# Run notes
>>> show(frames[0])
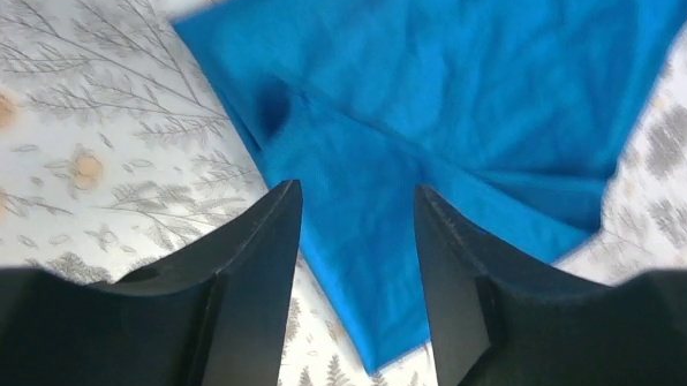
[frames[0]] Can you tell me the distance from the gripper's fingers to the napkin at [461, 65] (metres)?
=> 0.145 m.
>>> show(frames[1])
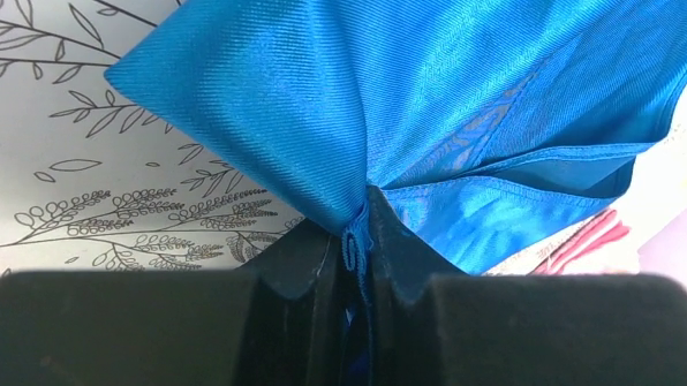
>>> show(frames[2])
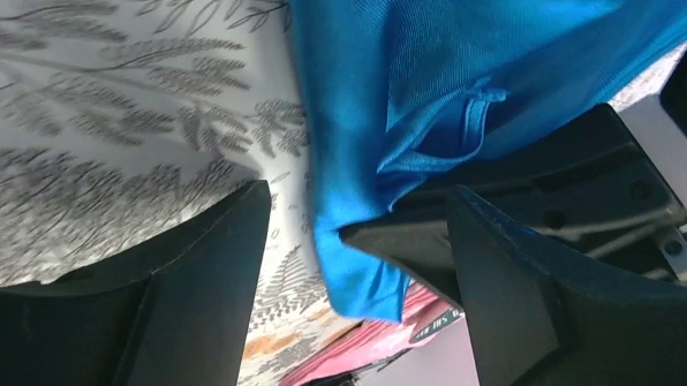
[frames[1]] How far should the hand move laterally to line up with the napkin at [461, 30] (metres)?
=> Right by 0.032 m.
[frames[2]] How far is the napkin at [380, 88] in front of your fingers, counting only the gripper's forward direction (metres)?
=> 0.010 m.
